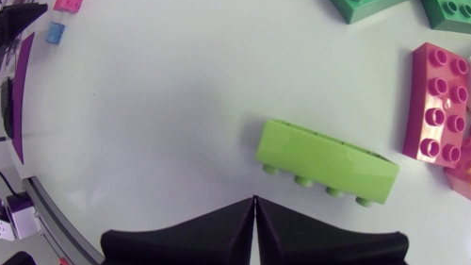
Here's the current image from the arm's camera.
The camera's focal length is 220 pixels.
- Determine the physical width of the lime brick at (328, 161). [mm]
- 19 mm
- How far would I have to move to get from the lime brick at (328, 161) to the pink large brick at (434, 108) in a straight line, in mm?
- 64 mm
